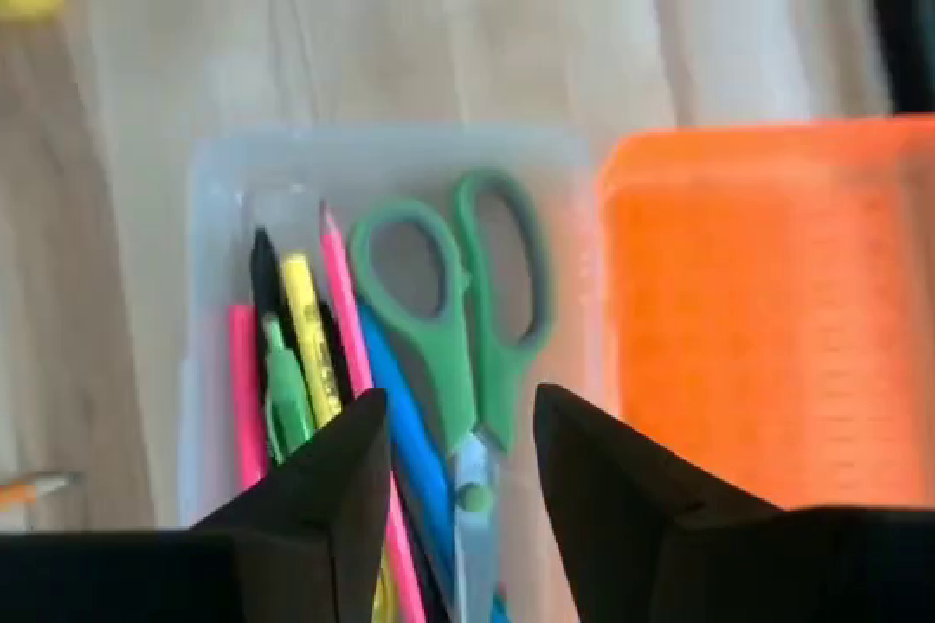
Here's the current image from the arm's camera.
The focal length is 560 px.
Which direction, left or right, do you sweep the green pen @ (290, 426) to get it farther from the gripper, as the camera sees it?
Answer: Left
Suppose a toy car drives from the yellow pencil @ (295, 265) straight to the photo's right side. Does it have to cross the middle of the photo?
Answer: Yes
